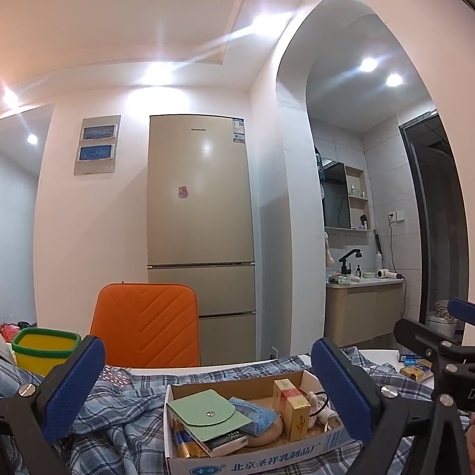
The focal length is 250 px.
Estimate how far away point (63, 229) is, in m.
1.523
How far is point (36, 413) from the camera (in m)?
0.057
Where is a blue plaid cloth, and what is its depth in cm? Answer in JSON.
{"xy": [112, 448], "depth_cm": 22.3}
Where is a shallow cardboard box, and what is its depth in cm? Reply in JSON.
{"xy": [281, 453], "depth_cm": 19.1}
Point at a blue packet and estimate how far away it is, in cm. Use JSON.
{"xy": [261, 417], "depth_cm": 24.7}
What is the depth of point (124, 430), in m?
0.265
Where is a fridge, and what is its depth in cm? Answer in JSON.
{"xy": [199, 201], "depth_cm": 115.6}
